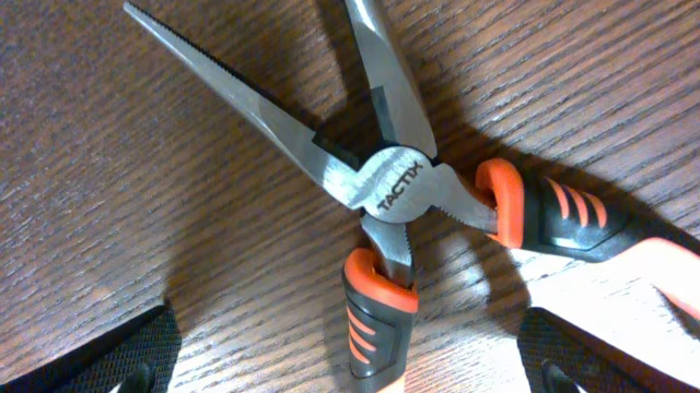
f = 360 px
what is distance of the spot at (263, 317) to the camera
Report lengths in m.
about 0.097 meters

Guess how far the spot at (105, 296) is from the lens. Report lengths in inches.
about 3.7 inches

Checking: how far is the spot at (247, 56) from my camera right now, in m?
about 0.075 meters

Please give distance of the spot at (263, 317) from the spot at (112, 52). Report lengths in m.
about 0.073 meters

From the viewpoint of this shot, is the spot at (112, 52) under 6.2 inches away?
yes

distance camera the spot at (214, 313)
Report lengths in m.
about 0.097 meters

